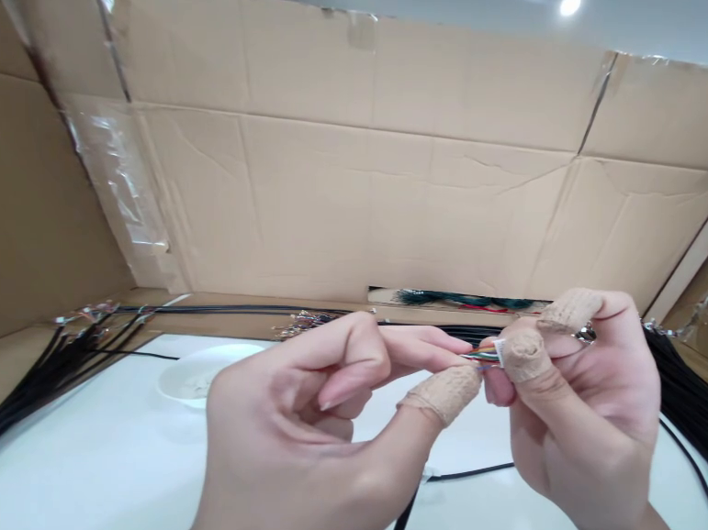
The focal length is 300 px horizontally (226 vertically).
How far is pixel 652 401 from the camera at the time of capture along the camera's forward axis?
0.077 meters

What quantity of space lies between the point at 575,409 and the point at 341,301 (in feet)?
2.044

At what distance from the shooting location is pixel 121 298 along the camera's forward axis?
0.742m

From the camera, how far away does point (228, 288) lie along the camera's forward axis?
74.7 centimetres

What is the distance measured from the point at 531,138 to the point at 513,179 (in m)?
0.086

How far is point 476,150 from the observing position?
49.1 cm

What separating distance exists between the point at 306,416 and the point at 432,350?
54 millimetres

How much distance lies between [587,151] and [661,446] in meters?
0.607

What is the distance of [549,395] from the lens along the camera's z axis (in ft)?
0.286

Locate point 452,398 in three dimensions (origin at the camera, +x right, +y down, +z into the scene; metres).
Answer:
(0.032, 0.060, 0.091)

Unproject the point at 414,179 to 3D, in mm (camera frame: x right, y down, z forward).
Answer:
(111, -203, 540)

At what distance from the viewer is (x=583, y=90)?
41.1 centimetres

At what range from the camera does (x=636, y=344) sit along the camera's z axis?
0.286 feet

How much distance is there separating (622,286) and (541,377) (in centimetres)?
68.4

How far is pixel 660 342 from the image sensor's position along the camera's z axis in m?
0.413

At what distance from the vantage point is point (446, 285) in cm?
62.1

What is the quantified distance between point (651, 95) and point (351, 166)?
1.675 ft

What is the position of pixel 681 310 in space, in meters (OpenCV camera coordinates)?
(0.742, 0.133, 0.500)
